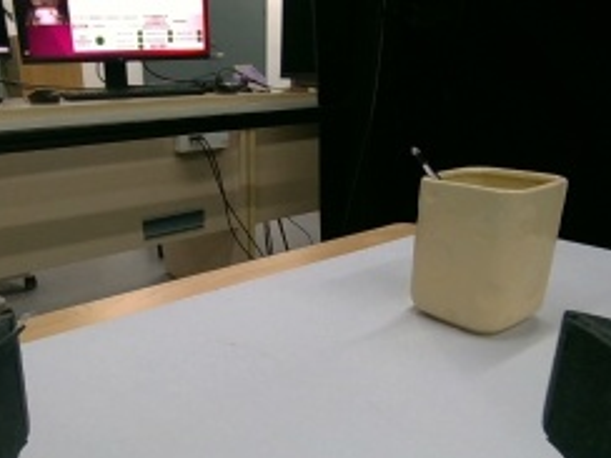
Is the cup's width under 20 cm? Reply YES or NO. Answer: YES
